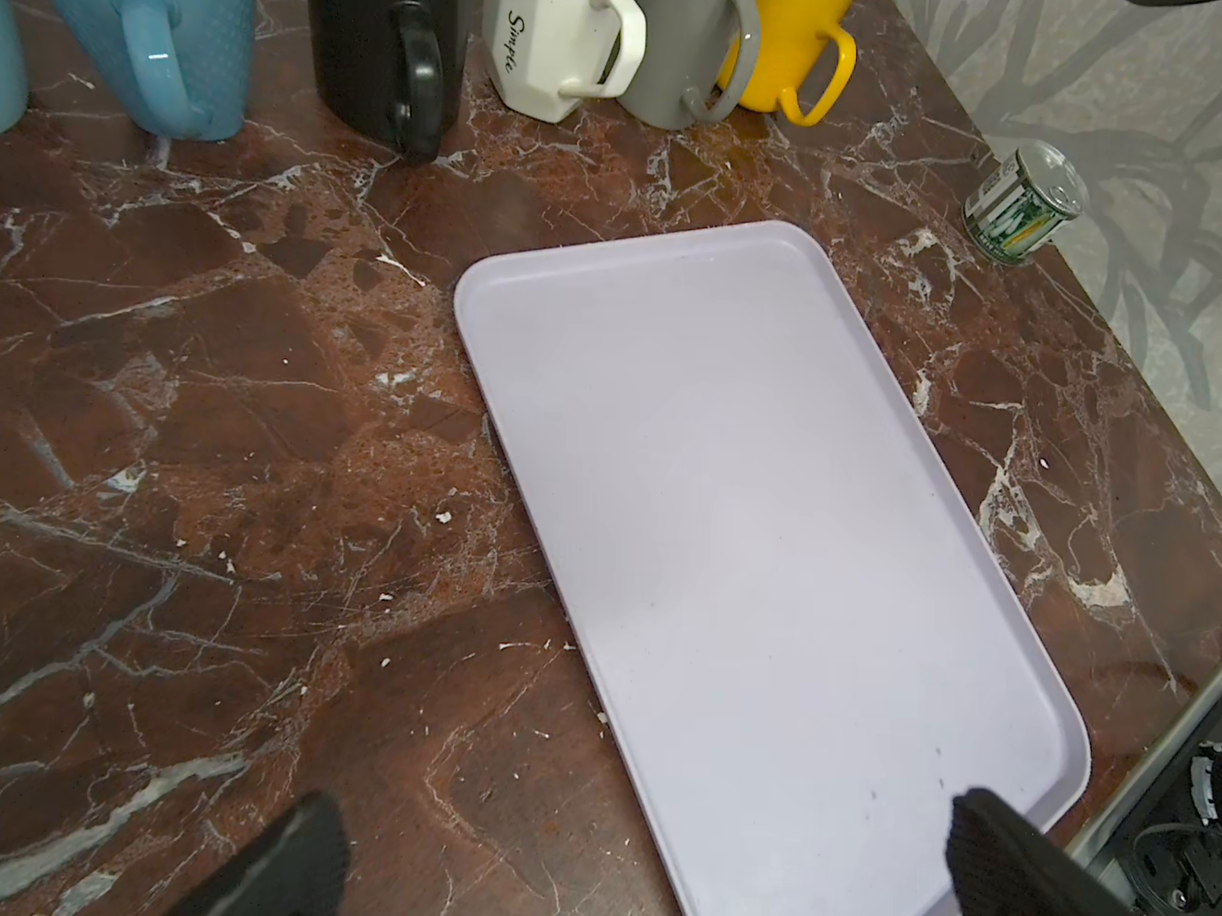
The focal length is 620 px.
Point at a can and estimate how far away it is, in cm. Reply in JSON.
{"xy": [1035, 195], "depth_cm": 50.2}
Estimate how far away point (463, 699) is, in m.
0.268
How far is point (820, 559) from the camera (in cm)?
36.0
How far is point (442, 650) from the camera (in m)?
0.272
